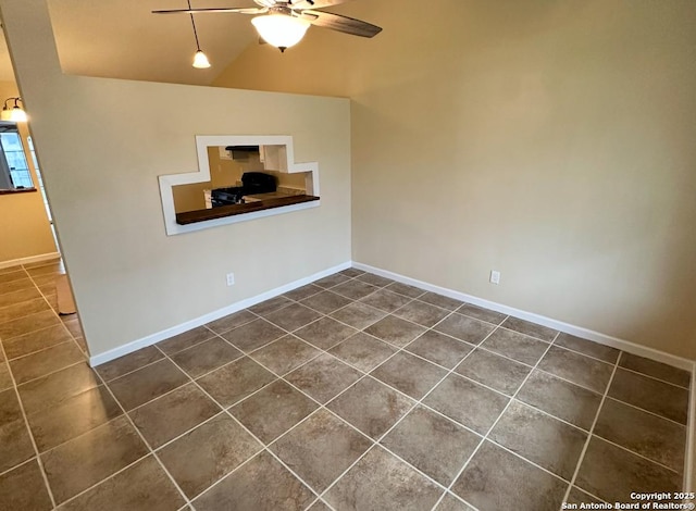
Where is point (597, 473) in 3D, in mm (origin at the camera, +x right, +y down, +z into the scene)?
(1241, 1085, 1750)

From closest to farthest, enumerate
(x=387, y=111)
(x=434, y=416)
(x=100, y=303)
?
(x=434, y=416) < (x=100, y=303) < (x=387, y=111)

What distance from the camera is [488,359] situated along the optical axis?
2.67 meters

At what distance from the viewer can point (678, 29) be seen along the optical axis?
2.16 m

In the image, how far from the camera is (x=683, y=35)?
215 centimetres

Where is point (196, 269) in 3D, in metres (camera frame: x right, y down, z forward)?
(-1.34, 0.12, 3.11)

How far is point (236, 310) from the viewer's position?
3.48 m

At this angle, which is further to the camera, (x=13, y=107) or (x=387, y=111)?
(x=13, y=107)

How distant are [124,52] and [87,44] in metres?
0.42

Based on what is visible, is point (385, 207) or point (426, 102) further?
point (385, 207)

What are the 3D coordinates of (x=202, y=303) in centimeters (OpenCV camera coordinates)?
(-133, 44, 322)

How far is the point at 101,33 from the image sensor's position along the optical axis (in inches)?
145

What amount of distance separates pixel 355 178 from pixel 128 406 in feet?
10.3

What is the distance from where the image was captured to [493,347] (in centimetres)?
283

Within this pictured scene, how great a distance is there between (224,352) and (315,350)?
0.72 m

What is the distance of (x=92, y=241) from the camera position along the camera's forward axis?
8.14ft

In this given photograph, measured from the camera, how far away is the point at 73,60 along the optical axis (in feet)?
13.3

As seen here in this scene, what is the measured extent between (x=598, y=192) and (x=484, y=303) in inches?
54.7

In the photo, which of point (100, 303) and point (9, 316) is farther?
point (9, 316)

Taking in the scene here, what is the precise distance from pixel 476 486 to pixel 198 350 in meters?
2.17

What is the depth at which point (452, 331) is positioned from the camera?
10.1 ft

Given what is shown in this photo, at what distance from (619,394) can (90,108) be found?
3933 millimetres

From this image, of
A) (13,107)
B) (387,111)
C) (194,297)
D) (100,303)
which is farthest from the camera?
(13,107)
